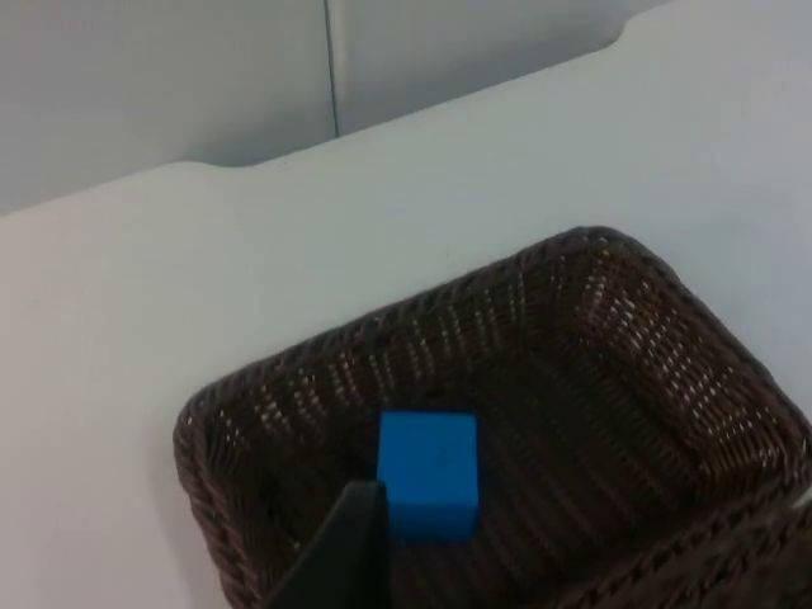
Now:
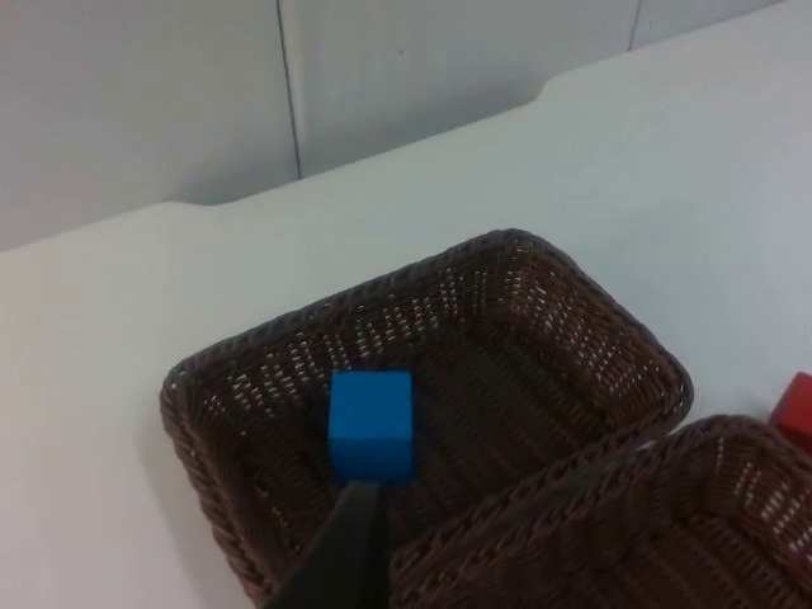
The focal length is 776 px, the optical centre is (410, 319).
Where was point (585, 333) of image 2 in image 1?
[682, 360]
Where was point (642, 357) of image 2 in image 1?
[756, 402]
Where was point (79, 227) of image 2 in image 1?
[82, 191]
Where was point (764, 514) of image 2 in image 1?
out of view
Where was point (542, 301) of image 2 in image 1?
[629, 315]
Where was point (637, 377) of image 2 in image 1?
[747, 424]
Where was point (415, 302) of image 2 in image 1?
[478, 315]
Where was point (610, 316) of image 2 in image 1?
[718, 347]
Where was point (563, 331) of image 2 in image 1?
[654, 355]
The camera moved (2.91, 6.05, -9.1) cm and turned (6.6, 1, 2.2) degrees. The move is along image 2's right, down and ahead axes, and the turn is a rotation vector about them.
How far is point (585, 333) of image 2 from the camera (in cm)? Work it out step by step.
Same point in image 1: (682, 360)
Lens distortion: small
With the camera's turn undone = (682, 360) rotated by (-6.6, -1, -2.2) degrees = (673, 440)
Shift in y = 440 − 333 = 107 px
Pixels from centre = 440 − 319 = 121 px
Depth = (focal length × move down − pixels from centre × move ahead) / shift = (776 × 6.05 − 121 × (-9.1)) / 107 = (4694.8 − (-1101.1)) / 107 = 5795.9 / 107 = 54.2 cm
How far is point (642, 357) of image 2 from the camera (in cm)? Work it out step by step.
Same point in image 1: (756, 402)
Lens distortion: small
With the camera's turn undone = (756, 402) rotated by (-6.6, -1, -2.2) degrees = (751, 480)
Shift in y = 480 − 357 = 123 px
Pixels from centre = 480 − 319 = 161 px
Depth = (focal length × move down − pixels from centre × move ahead) / shift = (776 × 6.05 − 161 × (-9.1)) / 123 = (4694.8 − (-1465.1)) / 123 = 6159.9 / 123 = 50.1 cm
